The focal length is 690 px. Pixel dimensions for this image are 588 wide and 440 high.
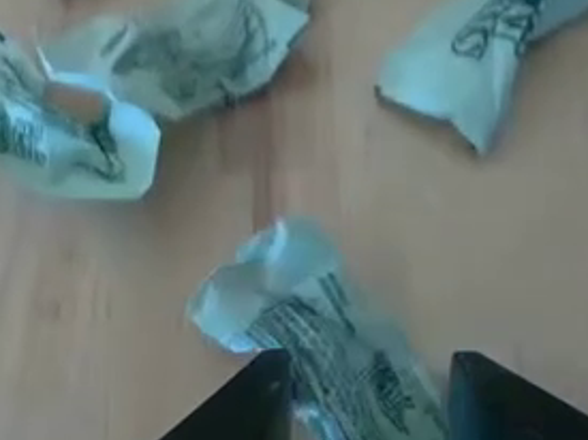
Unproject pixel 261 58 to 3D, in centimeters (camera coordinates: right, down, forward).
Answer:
(-0.6, -3.1, 13.5)

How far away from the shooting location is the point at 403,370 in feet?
0.360

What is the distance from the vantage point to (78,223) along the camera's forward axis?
0.131 m

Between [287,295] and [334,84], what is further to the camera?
[334,84]

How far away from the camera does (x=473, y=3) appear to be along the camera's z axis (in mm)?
135

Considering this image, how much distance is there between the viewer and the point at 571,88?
131 mm

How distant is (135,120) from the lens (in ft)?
0.404

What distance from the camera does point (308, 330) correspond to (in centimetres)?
11.0

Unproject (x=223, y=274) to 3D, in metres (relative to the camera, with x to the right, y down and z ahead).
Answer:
(-0.011, 0.009, 0.112)

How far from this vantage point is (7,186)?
13.6 cm

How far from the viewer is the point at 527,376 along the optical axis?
0.368ft

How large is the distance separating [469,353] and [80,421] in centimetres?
6.6

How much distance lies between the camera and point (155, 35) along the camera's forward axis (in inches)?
4.97

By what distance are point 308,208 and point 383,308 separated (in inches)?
0.92

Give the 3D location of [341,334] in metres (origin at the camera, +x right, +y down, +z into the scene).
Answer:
(0.008, 0.018, 0.110)

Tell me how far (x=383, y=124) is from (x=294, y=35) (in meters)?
0.024

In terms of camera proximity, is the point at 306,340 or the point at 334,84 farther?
the point at 334,84

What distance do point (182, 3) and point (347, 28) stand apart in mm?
35
